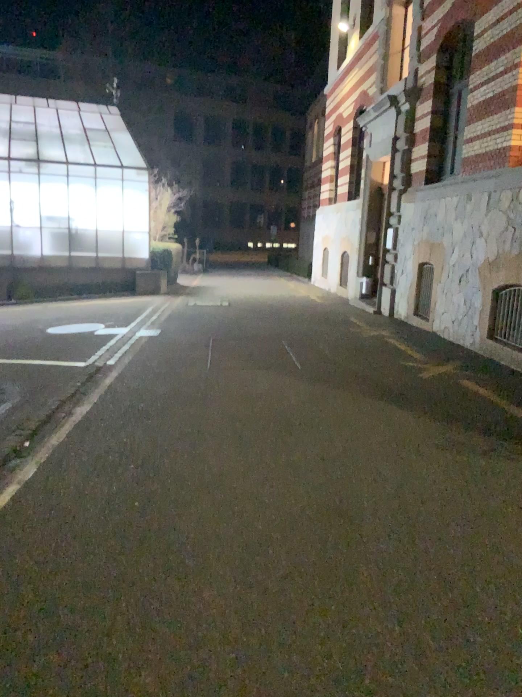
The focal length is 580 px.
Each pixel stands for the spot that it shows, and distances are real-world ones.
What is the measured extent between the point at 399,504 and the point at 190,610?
1.51 m

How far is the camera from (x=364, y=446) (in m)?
4.33

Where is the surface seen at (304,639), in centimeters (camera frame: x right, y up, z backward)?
(17, -114, -221)

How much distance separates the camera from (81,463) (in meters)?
3.97

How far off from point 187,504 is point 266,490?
0.50 m

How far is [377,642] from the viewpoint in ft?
7.24

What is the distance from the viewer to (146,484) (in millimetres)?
3621

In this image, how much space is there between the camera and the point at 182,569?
8.81 ft

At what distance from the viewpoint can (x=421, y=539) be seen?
299 cm

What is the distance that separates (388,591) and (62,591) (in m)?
1.41

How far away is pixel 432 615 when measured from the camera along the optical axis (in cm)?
238

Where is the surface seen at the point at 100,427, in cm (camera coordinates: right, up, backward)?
(-128, -70, -468)

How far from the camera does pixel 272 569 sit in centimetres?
269

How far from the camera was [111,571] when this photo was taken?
2650mm

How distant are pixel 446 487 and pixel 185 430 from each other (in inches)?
80.2

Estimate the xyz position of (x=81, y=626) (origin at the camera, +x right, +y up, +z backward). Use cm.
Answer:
(-70, -111, -227)
